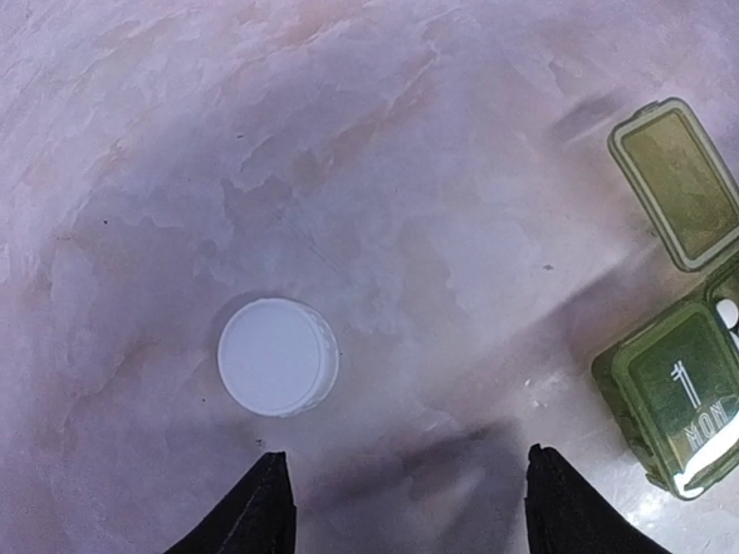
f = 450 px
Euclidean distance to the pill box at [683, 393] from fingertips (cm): 6.4
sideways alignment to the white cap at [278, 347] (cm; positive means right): -3.1
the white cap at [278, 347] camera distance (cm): 10.3
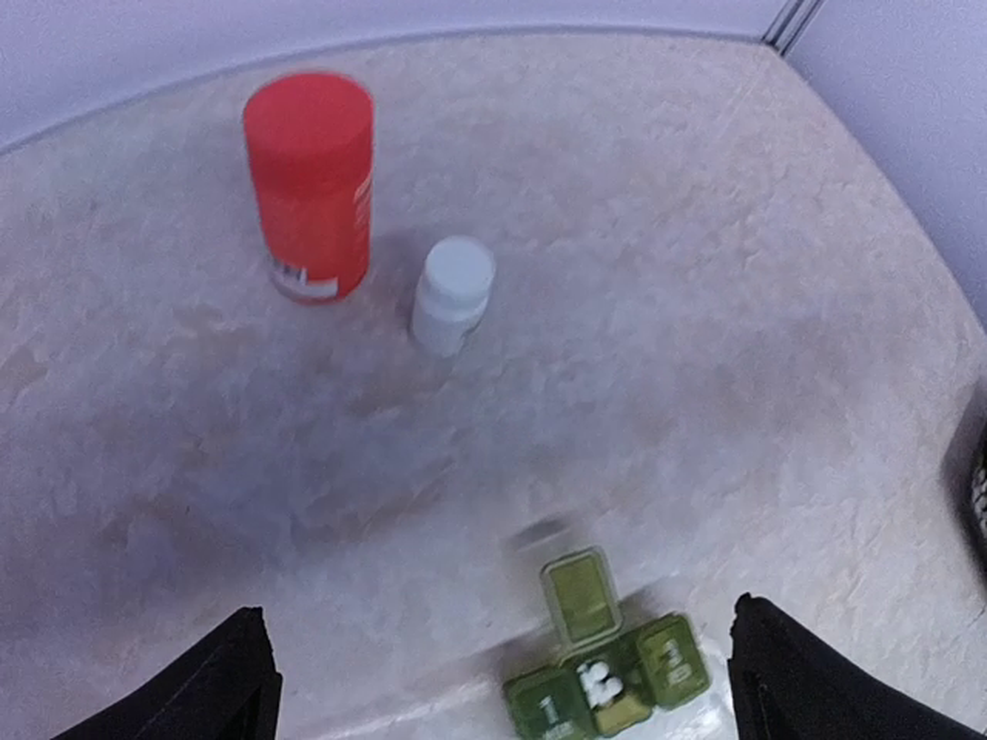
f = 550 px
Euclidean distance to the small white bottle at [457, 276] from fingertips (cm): 15.7
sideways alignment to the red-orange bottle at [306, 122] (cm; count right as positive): -7.0
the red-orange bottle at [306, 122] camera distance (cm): 17.8
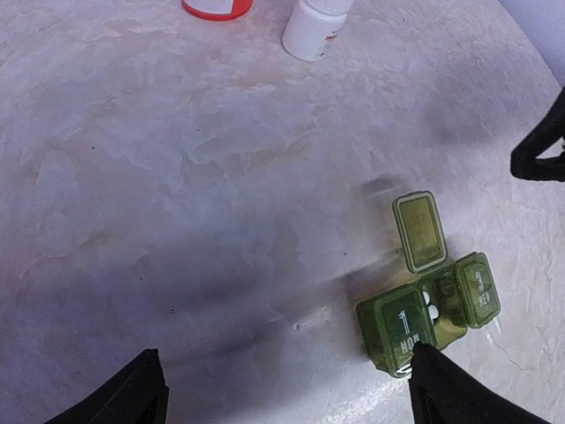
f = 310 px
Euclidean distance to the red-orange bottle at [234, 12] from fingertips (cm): 21.0
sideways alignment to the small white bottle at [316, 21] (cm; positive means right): +1.9
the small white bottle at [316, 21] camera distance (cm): 16.1
